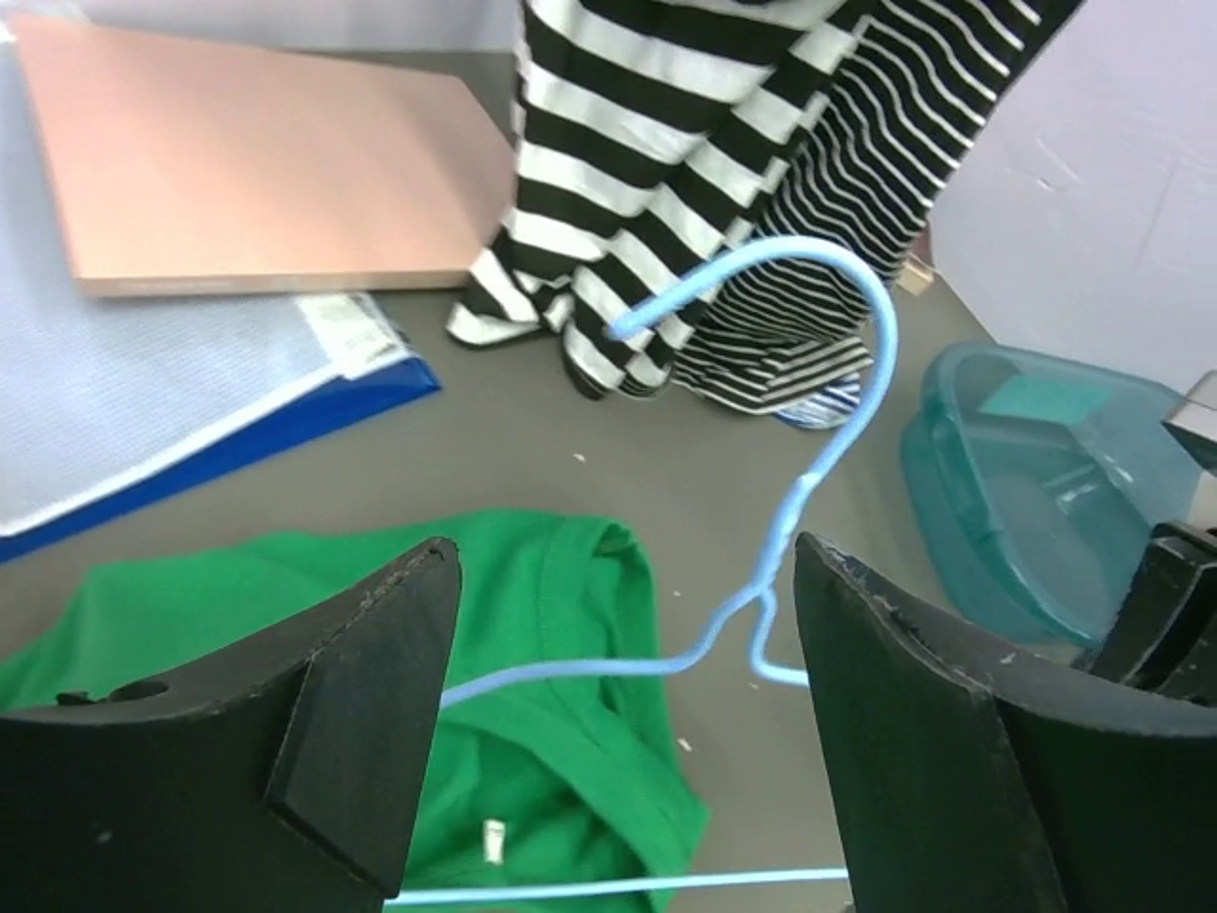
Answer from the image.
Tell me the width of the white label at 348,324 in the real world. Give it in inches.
Somewhere near 1.7 in.
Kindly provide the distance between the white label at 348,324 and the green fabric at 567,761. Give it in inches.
They're about 11.1 in apart.
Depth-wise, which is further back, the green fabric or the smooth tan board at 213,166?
That's the smooth tan board.
